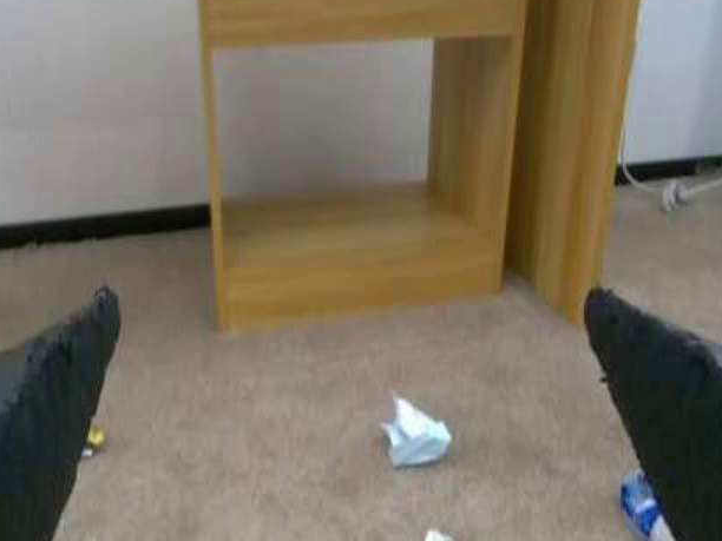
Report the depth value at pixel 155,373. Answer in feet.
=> 3.1 ft
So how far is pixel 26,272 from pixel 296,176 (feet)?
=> 2.2 ft
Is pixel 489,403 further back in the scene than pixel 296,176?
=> No
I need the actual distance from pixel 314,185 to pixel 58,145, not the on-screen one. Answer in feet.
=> 2.1 ft
